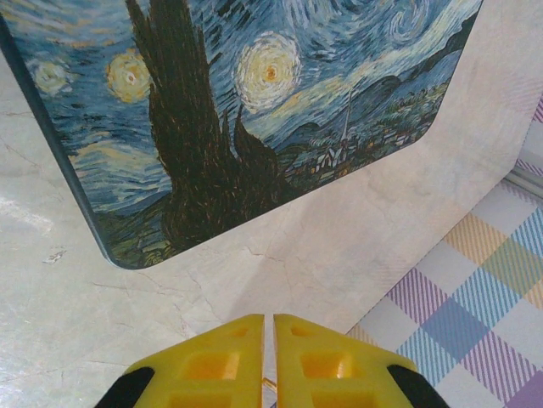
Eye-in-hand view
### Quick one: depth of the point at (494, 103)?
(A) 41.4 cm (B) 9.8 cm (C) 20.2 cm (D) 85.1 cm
(A) 41.4 cm

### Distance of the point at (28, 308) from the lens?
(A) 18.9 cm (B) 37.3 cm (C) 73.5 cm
(A) 18.9 cm

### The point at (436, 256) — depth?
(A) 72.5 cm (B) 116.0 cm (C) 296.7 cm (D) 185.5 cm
(A) 72.5 cm

